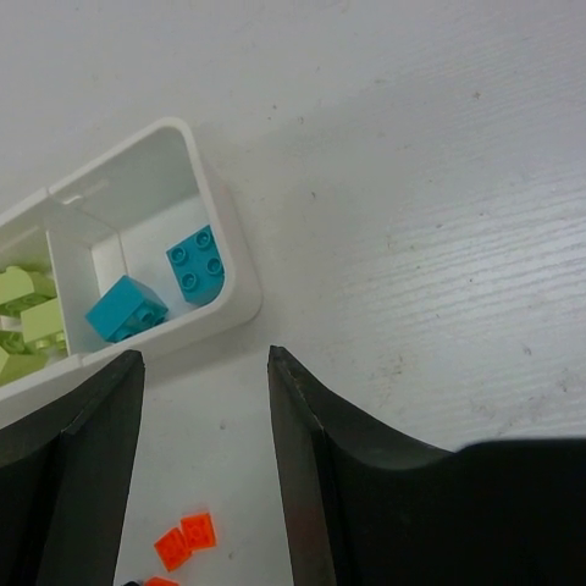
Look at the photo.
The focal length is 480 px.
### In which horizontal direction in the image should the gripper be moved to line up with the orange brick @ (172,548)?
Left

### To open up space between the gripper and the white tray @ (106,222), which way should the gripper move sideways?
Right

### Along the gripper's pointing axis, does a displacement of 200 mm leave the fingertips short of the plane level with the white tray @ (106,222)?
Nope

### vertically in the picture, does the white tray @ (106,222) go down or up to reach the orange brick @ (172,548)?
Down

